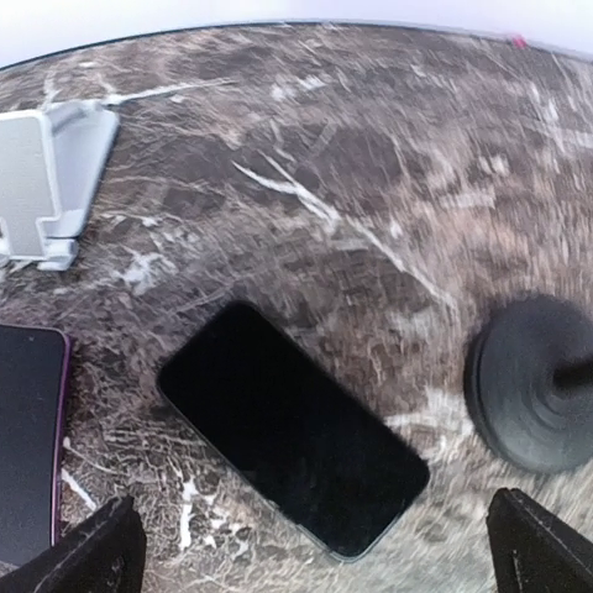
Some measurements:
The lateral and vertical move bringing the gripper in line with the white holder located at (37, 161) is 16 centimetres to the left and 8 centimetres up.
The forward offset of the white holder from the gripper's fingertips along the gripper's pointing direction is 15 centimetres.
